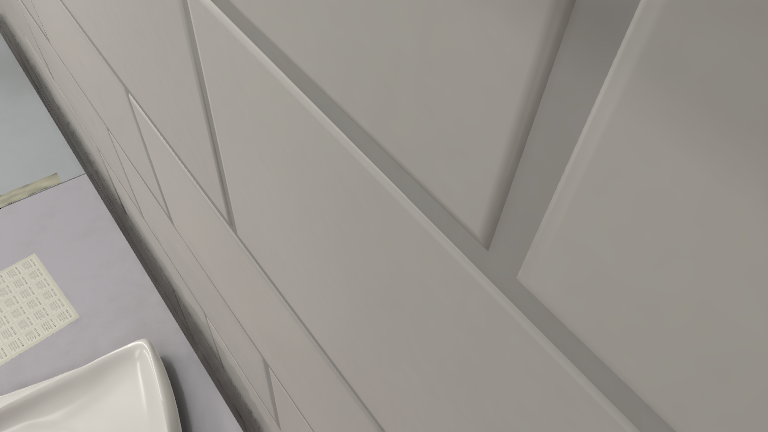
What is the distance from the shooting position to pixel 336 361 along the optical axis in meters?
0.381

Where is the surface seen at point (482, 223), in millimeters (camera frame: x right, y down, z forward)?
(29, 2, 172)

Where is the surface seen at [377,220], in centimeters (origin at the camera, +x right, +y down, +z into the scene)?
(-0.3, 0.2, 23.0)

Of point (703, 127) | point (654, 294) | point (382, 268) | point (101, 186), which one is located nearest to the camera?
point (703, 127)

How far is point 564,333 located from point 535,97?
0.235ft

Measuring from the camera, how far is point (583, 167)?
0.130m

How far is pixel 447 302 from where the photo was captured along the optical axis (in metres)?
0.213

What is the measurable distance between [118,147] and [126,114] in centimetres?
22.6

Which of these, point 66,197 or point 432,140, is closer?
point 432,140

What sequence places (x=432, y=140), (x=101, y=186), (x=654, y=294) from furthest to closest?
1. (x=101, y=186)
2. (x=432, y=140)
3. (x=654, y=294)

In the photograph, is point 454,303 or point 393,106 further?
point 454,303

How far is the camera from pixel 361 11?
0.567 ft

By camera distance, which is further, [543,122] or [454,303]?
[454,303]

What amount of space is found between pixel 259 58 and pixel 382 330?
0.139 meters

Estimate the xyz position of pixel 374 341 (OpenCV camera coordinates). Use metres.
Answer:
(-0.005, 0.065, 0.300)

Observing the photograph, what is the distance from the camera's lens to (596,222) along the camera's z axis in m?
0.134

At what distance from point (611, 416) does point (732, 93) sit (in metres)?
0.103

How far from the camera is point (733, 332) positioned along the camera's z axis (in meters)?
0.117

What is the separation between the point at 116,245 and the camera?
116.3cm

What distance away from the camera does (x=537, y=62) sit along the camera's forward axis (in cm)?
12.7

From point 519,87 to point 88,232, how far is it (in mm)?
1222

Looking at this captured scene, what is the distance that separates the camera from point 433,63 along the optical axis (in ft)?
0.513

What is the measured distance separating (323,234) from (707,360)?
0.633 ft
